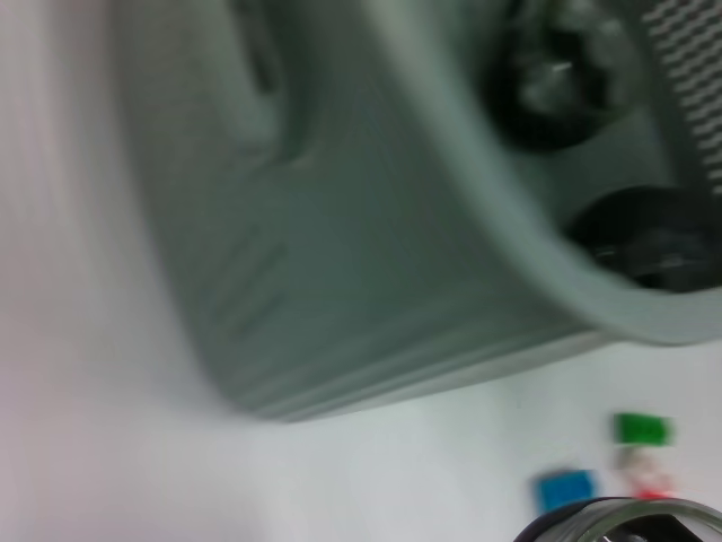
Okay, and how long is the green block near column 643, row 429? about 3.1 cm
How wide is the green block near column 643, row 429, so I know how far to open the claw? about 1.5 cm
